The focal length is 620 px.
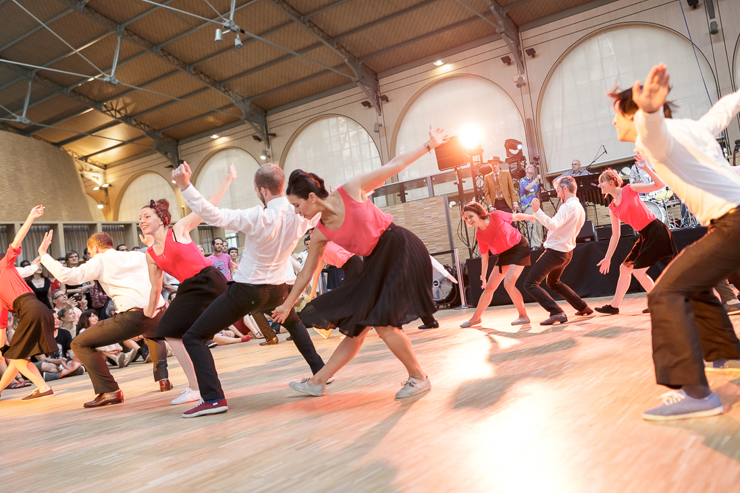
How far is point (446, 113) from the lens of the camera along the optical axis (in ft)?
56.0

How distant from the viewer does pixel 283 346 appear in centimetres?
831

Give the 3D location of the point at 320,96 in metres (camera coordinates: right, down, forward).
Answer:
(-1.53, -4.64, 19.11)

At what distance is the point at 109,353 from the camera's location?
8.51m

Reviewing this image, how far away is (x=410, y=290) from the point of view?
128 inches

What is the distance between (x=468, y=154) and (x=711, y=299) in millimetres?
9447

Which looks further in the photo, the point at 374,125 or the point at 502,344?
the point at 374,125

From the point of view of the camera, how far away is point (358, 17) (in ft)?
51.8

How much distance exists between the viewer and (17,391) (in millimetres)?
7203

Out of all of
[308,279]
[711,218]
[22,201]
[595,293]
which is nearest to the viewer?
[711,218]

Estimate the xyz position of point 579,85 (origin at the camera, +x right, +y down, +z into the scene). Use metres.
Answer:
(5.20, -4.00, 15.25)

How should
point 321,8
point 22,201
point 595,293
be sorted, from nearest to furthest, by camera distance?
point 595,293 → point 321,8 → point 22,201

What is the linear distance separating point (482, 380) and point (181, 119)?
19.5 m

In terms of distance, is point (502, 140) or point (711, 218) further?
point (502, 140)

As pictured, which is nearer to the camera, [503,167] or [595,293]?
[595,293]

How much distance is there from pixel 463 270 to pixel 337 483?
374 inches

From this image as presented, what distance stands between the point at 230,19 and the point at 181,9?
2.78 meters

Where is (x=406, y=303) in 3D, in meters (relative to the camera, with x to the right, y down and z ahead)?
(0.19, 0.29, 3.21)

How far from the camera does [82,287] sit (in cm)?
1064

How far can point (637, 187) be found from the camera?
5.20 meters

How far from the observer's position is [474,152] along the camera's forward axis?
11748mm

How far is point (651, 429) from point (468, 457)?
0.66 metres

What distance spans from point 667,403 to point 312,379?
2131mm
